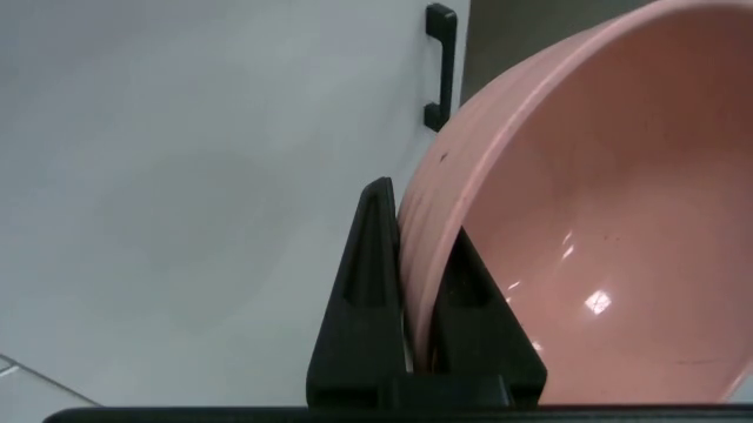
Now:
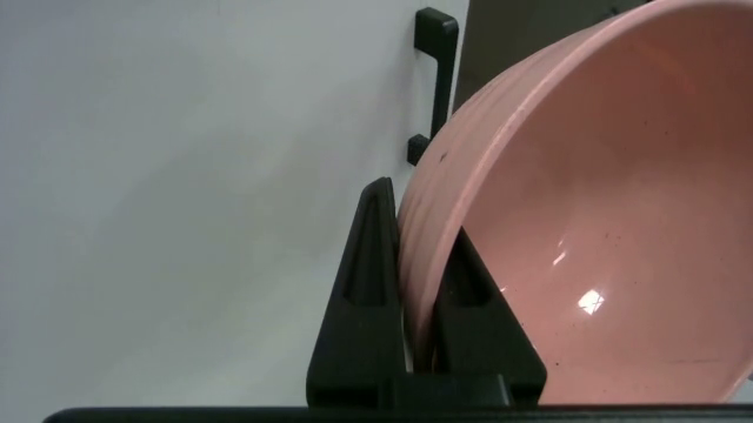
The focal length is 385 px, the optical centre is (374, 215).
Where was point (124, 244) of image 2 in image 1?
[209, 174]
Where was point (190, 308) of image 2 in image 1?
[247, 229]
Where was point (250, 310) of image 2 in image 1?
[289, 240]
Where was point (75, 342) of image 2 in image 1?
[176, 241]
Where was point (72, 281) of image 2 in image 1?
[178, 196]
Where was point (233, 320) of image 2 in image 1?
[277, 245]
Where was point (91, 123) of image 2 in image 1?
[197, 91]
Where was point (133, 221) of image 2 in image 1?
[216, 158]
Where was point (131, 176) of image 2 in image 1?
[217, 127]
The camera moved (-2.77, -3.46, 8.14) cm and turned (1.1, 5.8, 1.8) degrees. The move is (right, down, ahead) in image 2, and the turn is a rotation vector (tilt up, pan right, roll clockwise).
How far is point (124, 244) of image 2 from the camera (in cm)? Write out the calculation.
In image 1: (209, 174)
Lens distortion: small
Corrected for the turn = (209, 174) rotated by (-1.1, -5.8, -1.8) degrees = (160, 186)
Parallax in y = 186 - 244 = -58 px
Pixels from centre = 186 - 215 = -29 px
Depth = (focal length * move down - pixels from centre * move ahead) / parallax = (385 * (-3.46) - (-29) * 8.14) / (-58) = (-1332.1 - (-236.06)) / (-58) = -1096.04 / (-58) = 18.9 cm
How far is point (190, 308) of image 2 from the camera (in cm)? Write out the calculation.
In image 1: (247, 229)
Lens distortion: small
Corrected for the turn = (247, 229) rotated by (-1.1, -5.8, -1.8) degrees = (203, 242)
Parallax in y = 242 - 308 = -66 px
Pixels from centre = 242 - 215 = 27 px
Depth = (focal length * move down - pixels from centre * move ahead) / parallax = (385 * (-3.46) - 27 * 8.14) / (-66) = (-1332.1 - 219.78) / (-66) = -1551.88 / (-66) = 23.5 cm
